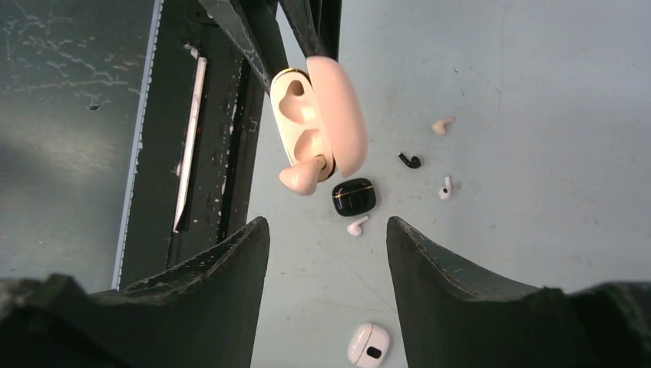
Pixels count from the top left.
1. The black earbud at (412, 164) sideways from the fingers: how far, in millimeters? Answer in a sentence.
The side-to-side move that centers the gripper on the black earbud at (412, 164) is 109 millimeters right.
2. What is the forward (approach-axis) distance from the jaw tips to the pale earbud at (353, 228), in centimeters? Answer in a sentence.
For the fingertips to be even with the pale earbud at (353, 228), the arm must advance 14.1 centimeters.
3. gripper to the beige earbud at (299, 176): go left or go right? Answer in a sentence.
The beige earbud at (299, 176) lies to the gripper's left.
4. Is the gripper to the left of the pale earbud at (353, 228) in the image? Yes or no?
yes
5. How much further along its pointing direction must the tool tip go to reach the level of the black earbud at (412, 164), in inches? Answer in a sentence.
In the gripper's forward direction, the gap from the tips to the black earbud at (412, 164) measures 8.2 inches.
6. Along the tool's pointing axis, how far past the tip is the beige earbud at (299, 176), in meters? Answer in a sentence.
For the fingertips to be even with the beige earbud at (299, 176), the arm must advance 0.011 meters.
